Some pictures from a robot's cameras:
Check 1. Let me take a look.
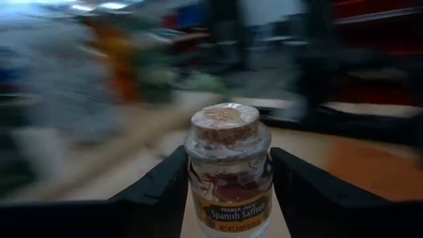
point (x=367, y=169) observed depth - 31.4 cm
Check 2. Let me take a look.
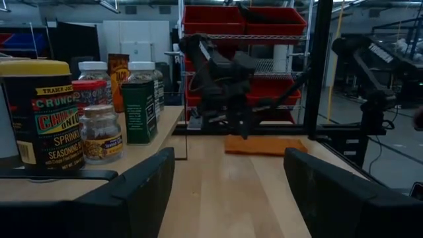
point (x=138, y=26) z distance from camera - 439.7 cm
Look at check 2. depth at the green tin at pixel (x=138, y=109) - 27.7 cm
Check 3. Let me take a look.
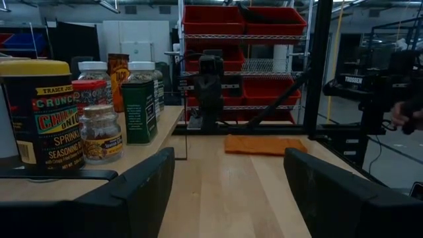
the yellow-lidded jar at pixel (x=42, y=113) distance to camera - 18.7 cm
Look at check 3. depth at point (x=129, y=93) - 27.0 cm
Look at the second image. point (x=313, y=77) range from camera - 73.4 cm
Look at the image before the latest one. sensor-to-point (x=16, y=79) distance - 18.2 cm
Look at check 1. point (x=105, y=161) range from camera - 17.7 cm
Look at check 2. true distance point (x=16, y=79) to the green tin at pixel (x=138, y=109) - 12.1 cm
